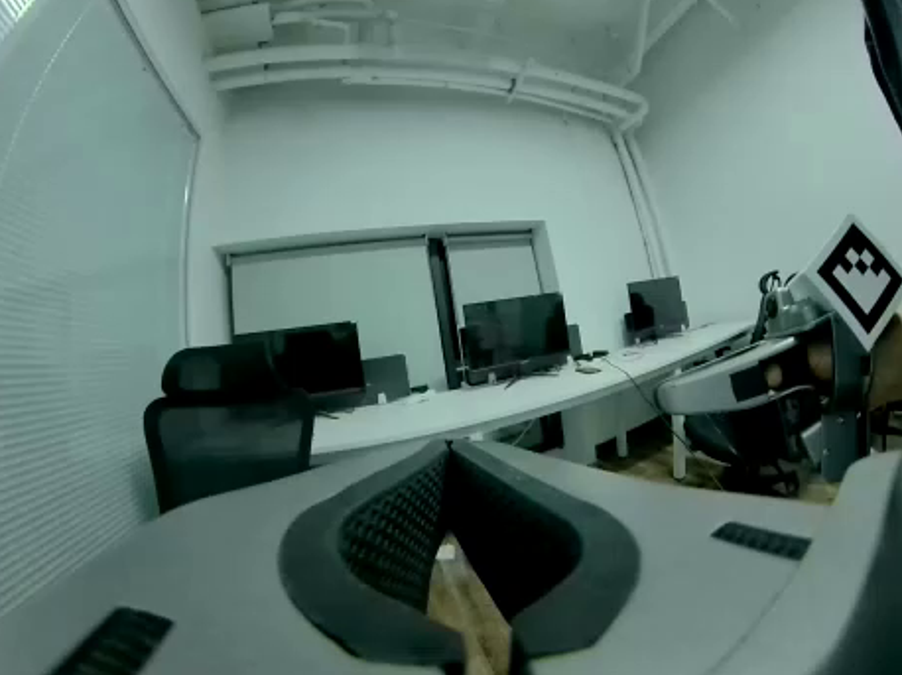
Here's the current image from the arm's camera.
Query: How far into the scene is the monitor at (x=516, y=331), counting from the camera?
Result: Approximately 173.0 cm.
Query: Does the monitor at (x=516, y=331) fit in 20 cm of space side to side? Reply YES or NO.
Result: NO.
